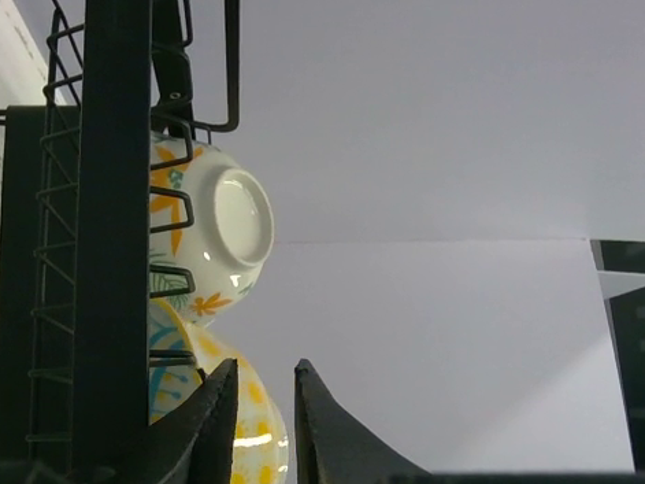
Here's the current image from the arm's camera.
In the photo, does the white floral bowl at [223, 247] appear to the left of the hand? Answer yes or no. yes
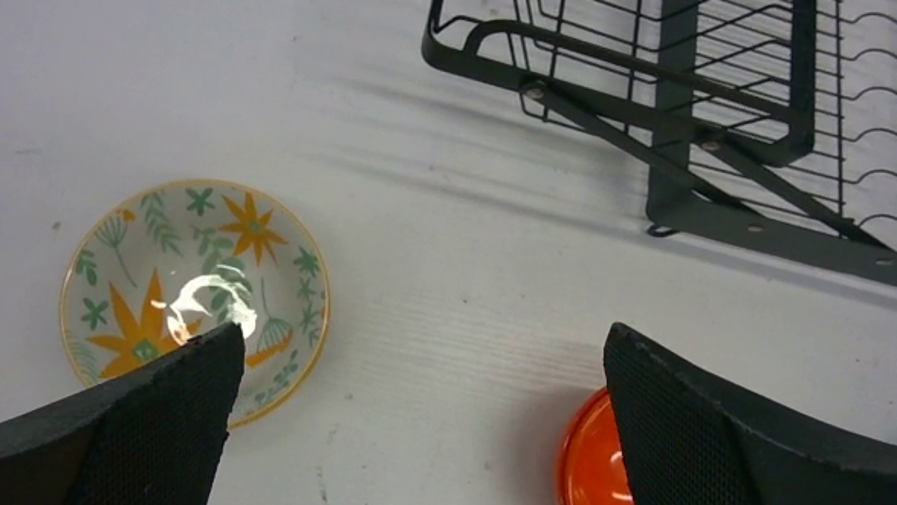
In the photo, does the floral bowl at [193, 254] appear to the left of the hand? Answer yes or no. yes
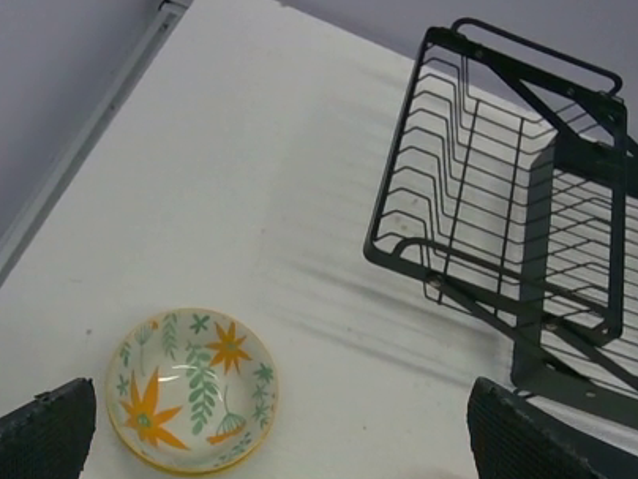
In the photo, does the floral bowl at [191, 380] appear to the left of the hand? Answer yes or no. yes
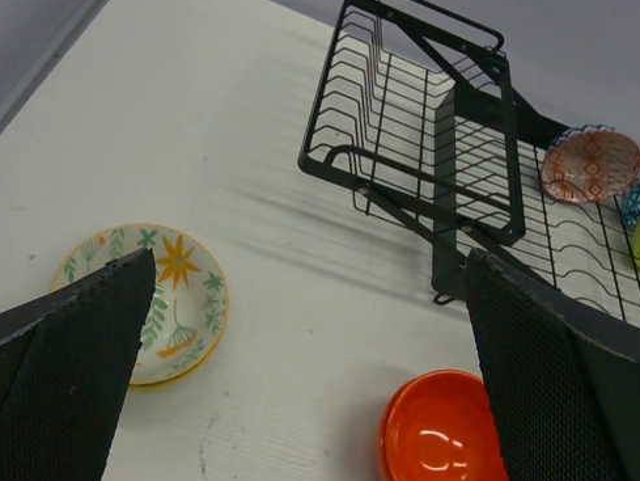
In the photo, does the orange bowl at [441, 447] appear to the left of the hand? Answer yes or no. no
